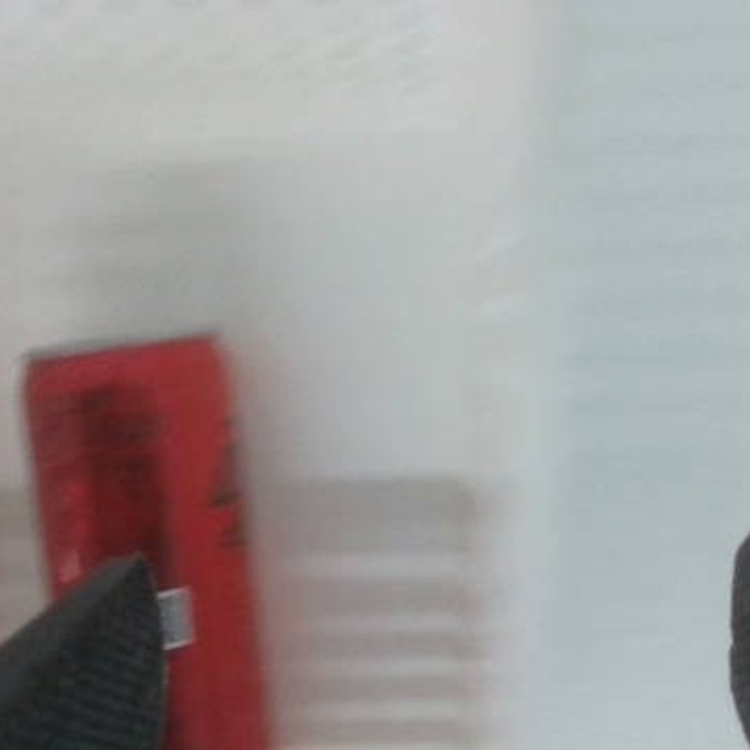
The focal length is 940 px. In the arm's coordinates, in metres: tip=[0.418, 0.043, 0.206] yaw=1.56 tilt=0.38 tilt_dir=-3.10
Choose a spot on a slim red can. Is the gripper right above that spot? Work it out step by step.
Slim red can: pixel (155, 521)
Spot straight below the gripper: (457, 479)
Gap right in the picture ≈ -0.073 m
Gap up in the picture ≈ -0.001 m
Picture right, in the arm's axes = (cos(yaw), sin(yaw)) = (cos(1.56), sin(1.56)) = (0.011, 1.000)
Picture up, in the arm's axes = (-sin(yaw), cos(yaw)) = (-1.000, 0.011)
Move = gap right × picture right + gap up × picture up = -0.073 × (0.011, 1.000) + (-0.001) × (-1.000, 0.011) = (0.000, -0.073) m
New position = tip + move = (0.418, 0.043) + (0.000, -0.073) = (0.418, -0.030) m
Length of the move = √(0.000² + (-0.073)²) = 0.073 m
Lined up (within 0.02 m)? 0.073 ≥ 0.02, so no
